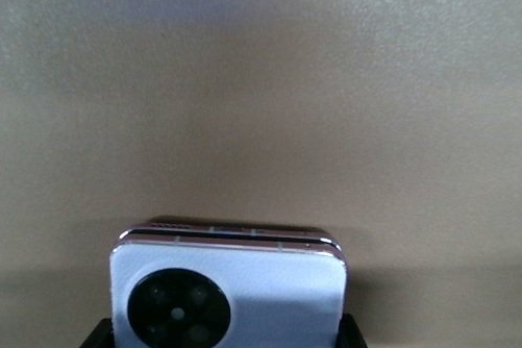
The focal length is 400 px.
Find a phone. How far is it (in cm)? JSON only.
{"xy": [226, 309], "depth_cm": 12.5}
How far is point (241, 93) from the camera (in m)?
0.122
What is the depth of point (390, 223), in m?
0.136
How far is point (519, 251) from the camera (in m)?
0.138
